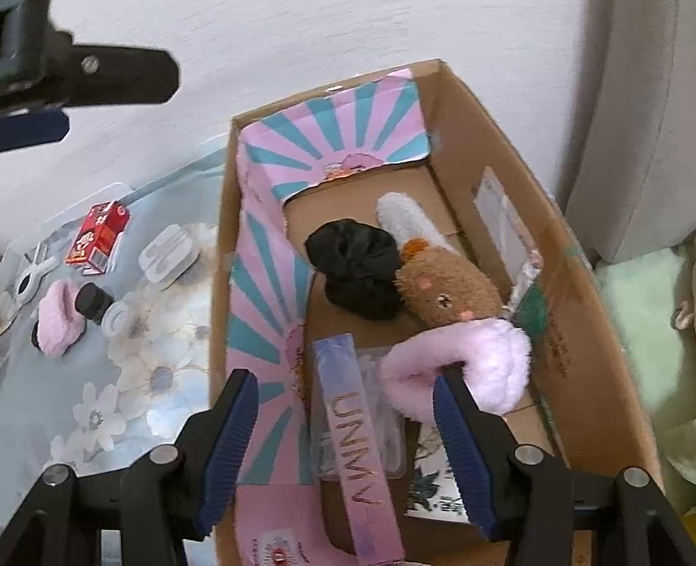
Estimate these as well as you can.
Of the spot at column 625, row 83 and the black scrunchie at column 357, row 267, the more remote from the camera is the spot at column 625, row 83.
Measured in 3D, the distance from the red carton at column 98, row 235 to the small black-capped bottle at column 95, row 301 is 88 mm.
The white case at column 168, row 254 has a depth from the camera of 339 mm.
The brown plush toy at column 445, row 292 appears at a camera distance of 212 mm.
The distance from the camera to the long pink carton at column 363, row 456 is 180 mm.
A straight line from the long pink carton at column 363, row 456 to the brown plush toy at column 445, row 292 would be 99 mm long.
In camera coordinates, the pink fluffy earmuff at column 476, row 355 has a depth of 165 mm.
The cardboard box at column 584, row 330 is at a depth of 144 mm.
